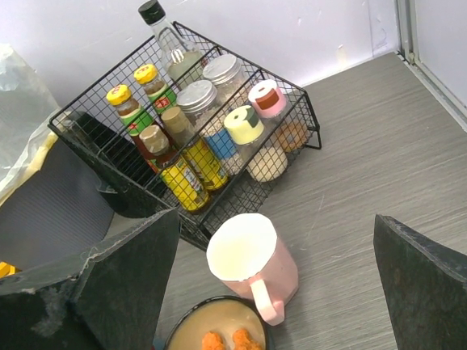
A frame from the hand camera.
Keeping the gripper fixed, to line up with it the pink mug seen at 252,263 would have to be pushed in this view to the right.
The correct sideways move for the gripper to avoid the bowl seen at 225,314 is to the right.
